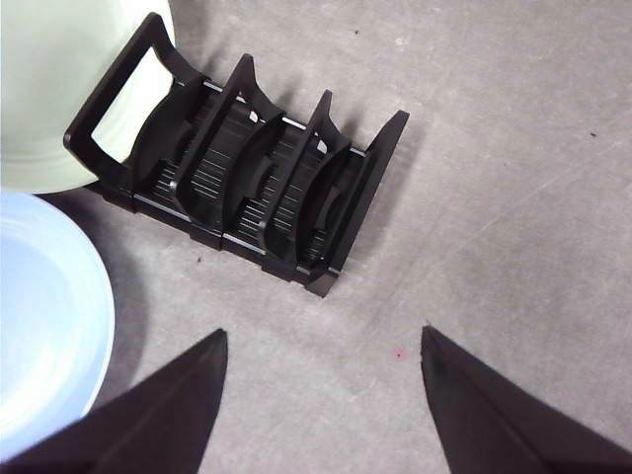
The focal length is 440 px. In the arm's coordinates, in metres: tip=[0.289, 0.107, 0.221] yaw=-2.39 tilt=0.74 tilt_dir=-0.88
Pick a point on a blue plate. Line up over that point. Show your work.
Blue plate: at (39, 327)
Going straight down, the gripper lands at: (306, 380)
Error right in the picture ≈ -0.177 m
Error up in the picture ≈ 0.030 m
Picture right, in the arm's axes = (cos(yaw), sin(yaw)) = (cos(-2.39), sin(-2.39)) = (-0.731, -0.683)
Picture up, in the arm's axes = (-sin(yaw), cos(yaw)) = (0.683, -0.731)
Move = error right · picture right + error up · picture up = -0.177 · (-0.731, -0.683) + 0.030 · (0.683, -0.731) = (0.150, 0.099) m
New position = tip + move = (0.289, 0.107) + (0.150, 0.099) = (0.439, 0.206) m
Length of the move = √(0.150² + 0.099²) = 0.180 m
Lined up before the move (within 0.02 m)? 0.180 ≥ 0.02, so no
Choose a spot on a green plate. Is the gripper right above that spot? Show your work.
Green plate: at (49, 89)
Going straight down, the gripper lands at: (306, 380)
Error right in the picture ≈ -0.180 m
Error up in the picture ≈ 0.182 m
Picture right, in the arm's axes = (cos(yaw), sin(yaw)) = (cos(-2.39), sin(-2.39)) = (-0.731, -0.683)
Picture up, in the arm's axes = (-sin(yaw), cos(yaw)) = (0.683, -0.731)
Move = error right · picture right + error up · picture up = -0.180 · (-0.731, -0.683) + 0.182 · (0.683, -0.731) = (0.256, -0.010) m
New position = tip + move = (0.289, 0.107) + (0.256, -0.010) = (0.545, 0.097) m
Length of the move = √(0.256² + (-0.010)²) = 0.256 m
Lined up (within 0.02 m)? 0.256 ≥ 0.02, so no
